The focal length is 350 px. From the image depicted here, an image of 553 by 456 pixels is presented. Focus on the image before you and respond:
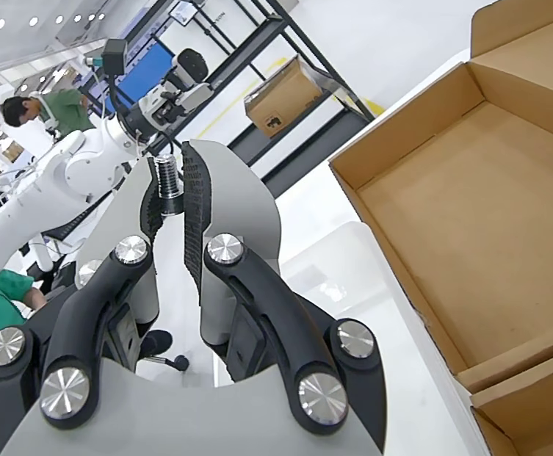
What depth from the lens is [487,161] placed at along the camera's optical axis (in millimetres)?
441

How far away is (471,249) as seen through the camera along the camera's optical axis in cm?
39.9

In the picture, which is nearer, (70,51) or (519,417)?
(519,417)

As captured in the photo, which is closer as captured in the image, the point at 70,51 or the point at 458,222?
the point at 458,222

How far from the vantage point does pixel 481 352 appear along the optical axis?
0.345 meters

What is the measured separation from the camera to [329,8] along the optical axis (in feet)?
10.595

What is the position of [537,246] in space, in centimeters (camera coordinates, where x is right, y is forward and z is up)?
(23.0, 36.0, -1.8)

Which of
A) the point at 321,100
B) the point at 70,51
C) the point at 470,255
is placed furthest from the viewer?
the point at 70,51

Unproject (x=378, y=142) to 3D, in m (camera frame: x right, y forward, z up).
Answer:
(0.135, 0.509, 0.113)

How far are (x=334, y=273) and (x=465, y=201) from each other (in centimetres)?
16.8

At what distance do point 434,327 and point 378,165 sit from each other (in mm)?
245

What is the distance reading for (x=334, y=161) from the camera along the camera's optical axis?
0.522 m

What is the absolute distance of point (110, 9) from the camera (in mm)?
4890

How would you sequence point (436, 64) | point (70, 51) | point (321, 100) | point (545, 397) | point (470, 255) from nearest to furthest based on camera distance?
point (545, 397), point (470, 255), point (321, 100), point (436, 64), point (70, 51)

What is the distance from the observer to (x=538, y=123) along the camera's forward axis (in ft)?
1.375

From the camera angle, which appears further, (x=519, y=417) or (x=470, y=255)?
(x=470, y=255)

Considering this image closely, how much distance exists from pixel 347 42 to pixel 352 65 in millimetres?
408

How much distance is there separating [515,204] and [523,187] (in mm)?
21

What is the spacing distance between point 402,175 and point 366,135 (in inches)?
2.83

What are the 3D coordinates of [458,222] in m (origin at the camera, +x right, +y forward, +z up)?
(0.191, 0.423, 0.003)

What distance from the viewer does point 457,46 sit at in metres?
1.651

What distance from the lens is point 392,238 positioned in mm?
468

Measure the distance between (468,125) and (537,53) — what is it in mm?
110
